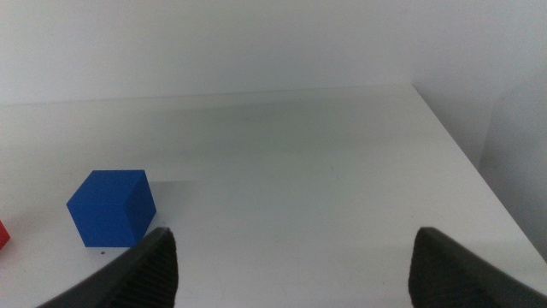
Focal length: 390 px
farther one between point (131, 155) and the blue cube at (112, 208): Point (131, 155)
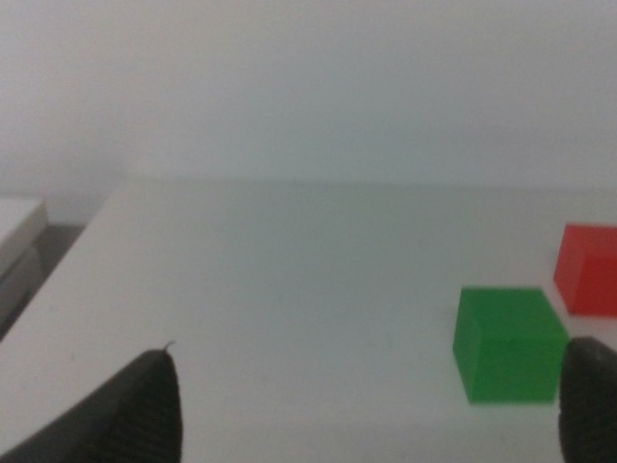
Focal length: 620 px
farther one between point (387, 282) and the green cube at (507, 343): Point (387, 282)
